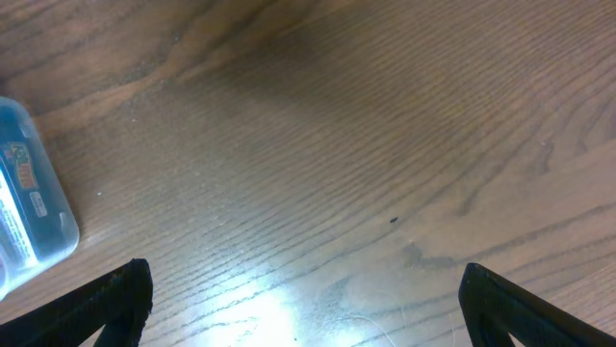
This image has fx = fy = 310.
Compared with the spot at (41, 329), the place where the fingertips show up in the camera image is higher.
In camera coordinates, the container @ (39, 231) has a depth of 18.6 cm.
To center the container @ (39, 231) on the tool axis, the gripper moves 16.0 cm to the left and 3.9 cm down.
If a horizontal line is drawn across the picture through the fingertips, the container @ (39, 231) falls above it.
